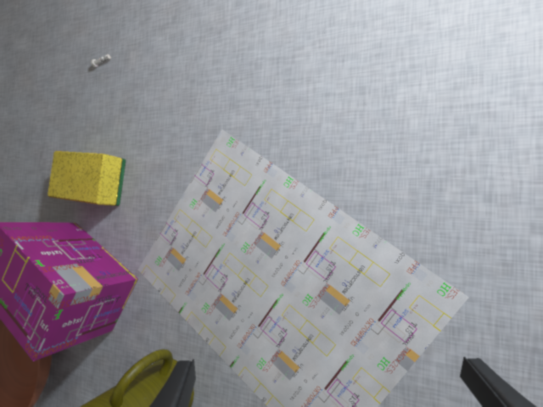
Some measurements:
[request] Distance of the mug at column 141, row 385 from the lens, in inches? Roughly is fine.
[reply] 12 in
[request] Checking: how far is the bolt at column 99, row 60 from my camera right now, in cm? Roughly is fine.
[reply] 43 cm
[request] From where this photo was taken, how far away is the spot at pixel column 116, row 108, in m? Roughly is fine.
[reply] 0.42 m
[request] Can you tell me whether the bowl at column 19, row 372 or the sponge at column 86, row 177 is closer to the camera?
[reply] the sponge
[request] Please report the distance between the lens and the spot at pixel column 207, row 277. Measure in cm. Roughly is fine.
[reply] 34 cm
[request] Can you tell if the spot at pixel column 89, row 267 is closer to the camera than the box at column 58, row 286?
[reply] no
